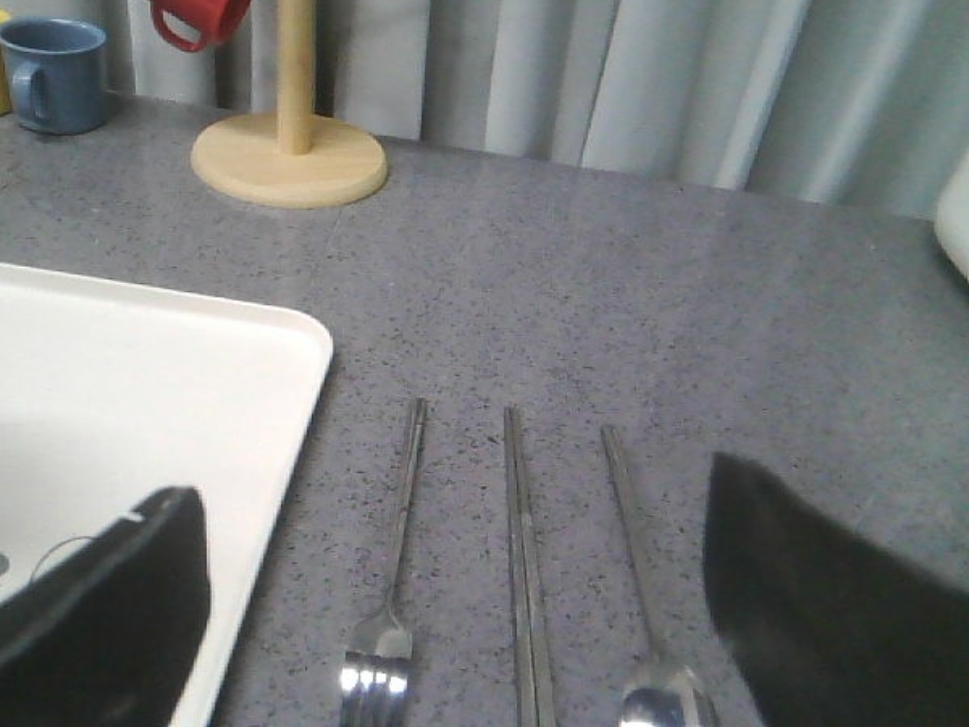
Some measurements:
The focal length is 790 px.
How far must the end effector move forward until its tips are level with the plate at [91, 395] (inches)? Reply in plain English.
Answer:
Counting only the direction the gripper points, the plate at [91, 395] is ahead of the jaw tips by 10.1 inches.
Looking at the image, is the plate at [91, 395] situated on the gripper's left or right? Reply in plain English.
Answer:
To grasp the plate at [91, 395], the jaws have to slide left.
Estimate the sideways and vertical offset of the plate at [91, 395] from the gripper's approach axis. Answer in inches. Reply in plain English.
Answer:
To line the gripper up with the plate at [91, 395] in its own frame, it should move 7.1 inches left and 4.0 inches down.
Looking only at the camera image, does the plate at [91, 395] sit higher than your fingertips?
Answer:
Yes.
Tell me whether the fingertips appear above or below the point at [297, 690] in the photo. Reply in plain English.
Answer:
The fingertips appear above the point at [297, 690] in the photo.
